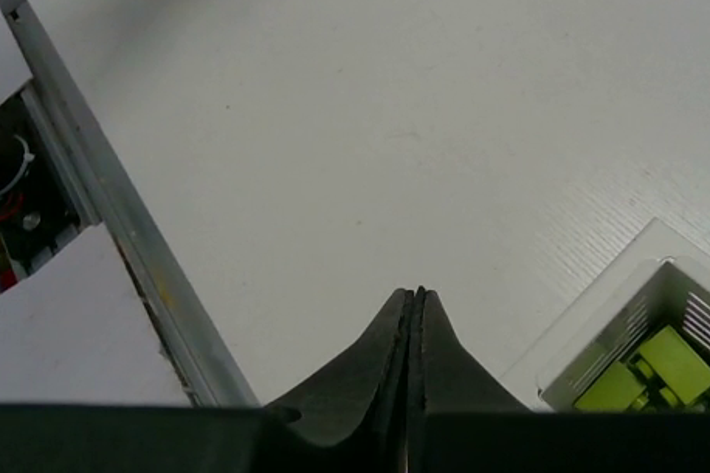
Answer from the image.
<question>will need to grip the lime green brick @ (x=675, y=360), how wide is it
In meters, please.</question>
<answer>My estimate is 0.018 meters.</answer>
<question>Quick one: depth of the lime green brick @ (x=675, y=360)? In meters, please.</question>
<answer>It's about 0.275 meters away.</answer>
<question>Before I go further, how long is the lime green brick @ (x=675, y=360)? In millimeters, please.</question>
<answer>31 millimeters, roughly.</answer>
